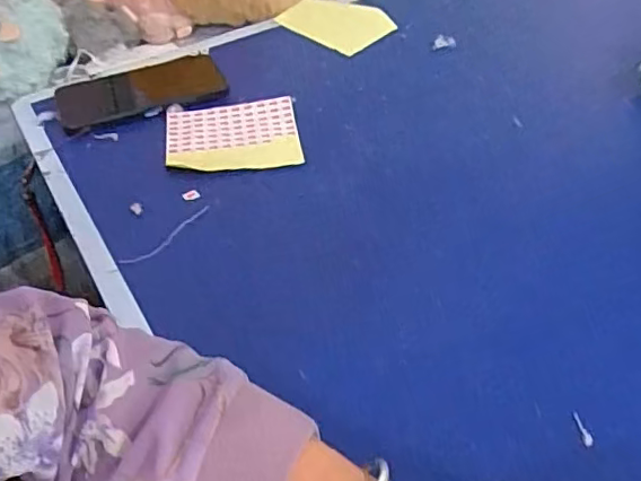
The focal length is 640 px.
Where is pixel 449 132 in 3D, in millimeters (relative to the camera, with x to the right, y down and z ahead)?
(114, -97, 585)

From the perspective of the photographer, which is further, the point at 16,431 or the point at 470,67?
the point at 470,67

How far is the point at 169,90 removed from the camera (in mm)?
637

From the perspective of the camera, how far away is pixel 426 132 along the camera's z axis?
586mm

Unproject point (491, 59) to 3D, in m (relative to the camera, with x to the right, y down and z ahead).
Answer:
(0.170, -0.183, 0.659)

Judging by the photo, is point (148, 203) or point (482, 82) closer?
point (148, 203)

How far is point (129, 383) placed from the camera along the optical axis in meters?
0.308

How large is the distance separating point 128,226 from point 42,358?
0.671ft

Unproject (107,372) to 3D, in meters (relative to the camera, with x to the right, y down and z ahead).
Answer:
(-0.105, 0.065, 0.310)

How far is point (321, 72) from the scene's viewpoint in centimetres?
65.3

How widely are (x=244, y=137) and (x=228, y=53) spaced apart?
15.1 cm

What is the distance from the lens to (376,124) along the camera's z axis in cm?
59.6

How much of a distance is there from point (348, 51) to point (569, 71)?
21.8 cm

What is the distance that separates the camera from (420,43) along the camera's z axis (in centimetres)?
70.0

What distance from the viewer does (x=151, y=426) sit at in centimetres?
29.7

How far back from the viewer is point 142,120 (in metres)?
0.583

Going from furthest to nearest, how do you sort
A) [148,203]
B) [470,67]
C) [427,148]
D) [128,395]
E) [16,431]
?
[470,67], [427,148], [148,203], [128,395], [16,431]

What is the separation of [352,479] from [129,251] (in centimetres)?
25.3

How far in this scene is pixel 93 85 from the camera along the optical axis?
61.1cm

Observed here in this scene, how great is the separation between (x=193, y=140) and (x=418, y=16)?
33.5 cm

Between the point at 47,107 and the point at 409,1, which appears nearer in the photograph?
the point at 47,107

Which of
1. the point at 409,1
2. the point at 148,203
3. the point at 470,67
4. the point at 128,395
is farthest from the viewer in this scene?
the point at 409,1

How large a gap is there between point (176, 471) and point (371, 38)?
53.3cm
